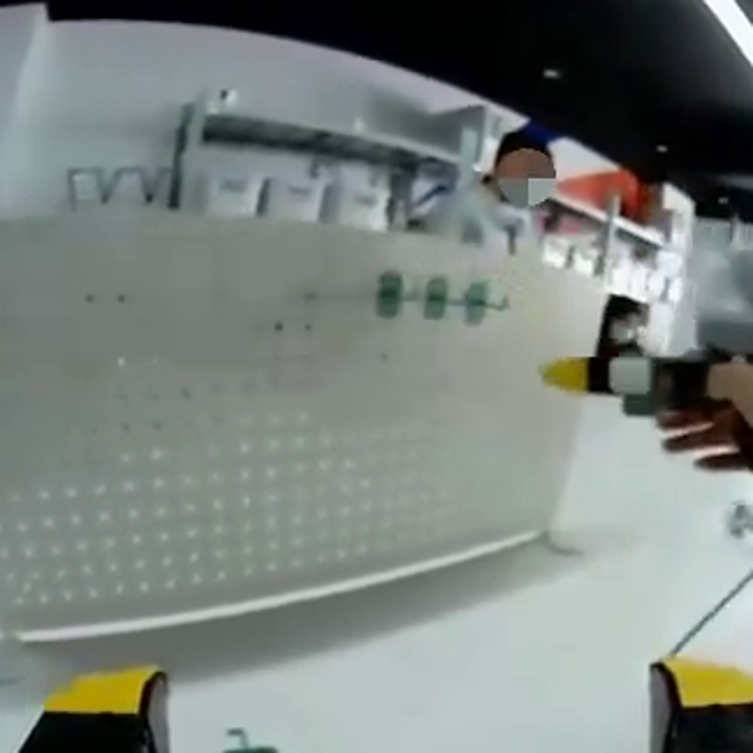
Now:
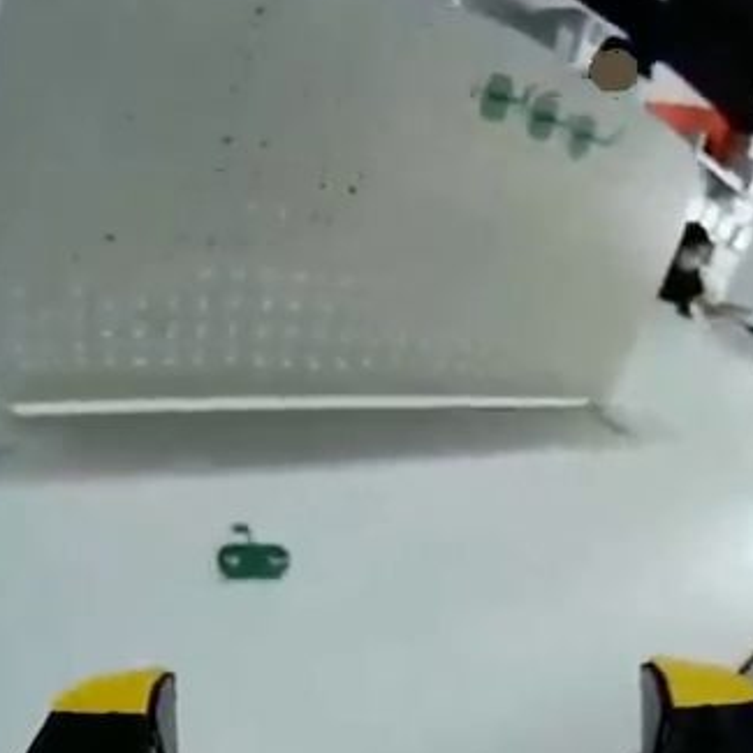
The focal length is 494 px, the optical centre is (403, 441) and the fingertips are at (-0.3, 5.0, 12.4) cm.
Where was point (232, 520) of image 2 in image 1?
[227, 726]
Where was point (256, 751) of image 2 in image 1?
out of view
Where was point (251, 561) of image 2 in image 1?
out of view
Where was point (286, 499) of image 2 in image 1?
[271, 697]
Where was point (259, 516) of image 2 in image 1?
[250, 718]
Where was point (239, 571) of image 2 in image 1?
out of view
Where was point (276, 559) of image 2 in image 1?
out of view
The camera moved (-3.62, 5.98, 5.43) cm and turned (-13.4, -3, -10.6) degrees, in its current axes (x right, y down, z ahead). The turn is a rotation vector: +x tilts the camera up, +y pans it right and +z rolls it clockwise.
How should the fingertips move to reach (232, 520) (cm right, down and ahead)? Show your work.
In image 1: (227, 726)
Lens distortion: too large to triangulate
Depth by eye ~ 31.7 cm
Right of the camera ~ -11.6 cm
Down from the camera ~ 5.3 cm
Offset = (right, down, depth) - fingertips = (-11.6, 5.3, 31.7) - (-0.3, 5.0, 12.4) = (-11.3, 0.3, 19.3) cm
Between the fingers? no
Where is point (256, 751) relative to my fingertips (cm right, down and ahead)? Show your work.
In image 1: out of view, so can't triangulate
Depth by eye ~ 19.6 cm
Right of the camera ~ -7.1 cm
Down from the camera ~ 15.0 cm
Offset = (right, down, depth) - fingertips = (-7.1, 15.0, 19.6) - (-0.3, 5.0, 12.4) = (-6.8, 10.0, 7.2) cm
Between the fingers? no
